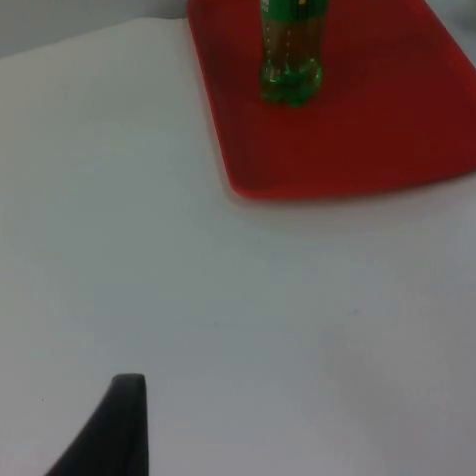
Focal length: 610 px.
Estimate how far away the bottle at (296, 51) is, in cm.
56.6
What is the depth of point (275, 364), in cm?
44.2
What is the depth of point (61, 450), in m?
0.422
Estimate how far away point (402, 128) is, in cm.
57.4
